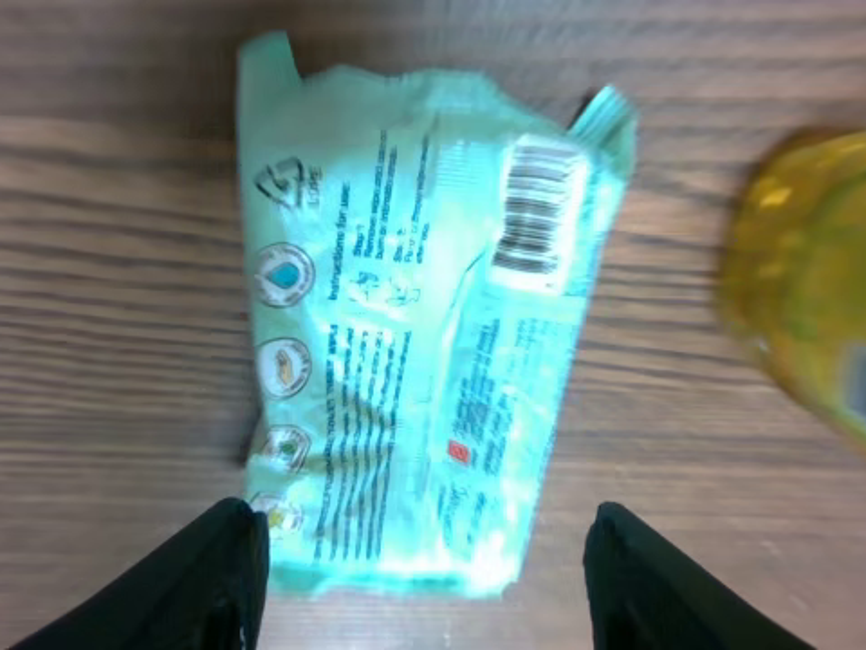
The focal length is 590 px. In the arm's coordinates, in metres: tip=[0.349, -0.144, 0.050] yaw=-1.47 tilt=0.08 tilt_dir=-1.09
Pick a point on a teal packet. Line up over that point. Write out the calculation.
Teal packet: pixel (432, 201)
Going straight down, the gripper lands at: (400, 425)
Error right in the image: about 0.006 m
Error up in the image: about 0.047 m
Image right, in the arm's axes = (cos(yaw), sin(yaw)) = (cos(-1.47), sin(-1.47)) = (0.101, -0.995)
Image up, in the arm's axes = (-sin(yaw), cos(yaw)) = (0.995, 0.101)
Move = error right * image right + error up * image up = 0.006 * (0.101, -0.995) + 0.047 * (0.995, 0.101) = (0.047, -0.001) m
Target = tip + move = (0.349, -0.144) + (0.047, -0.001) = (0.396, -0.145) m
Distance to move = sqrt(0.047^2 + (-0.001)^2) = 0.047 m
Already lined up (within 0.02 m)? 0.047 >= 0.02, so no
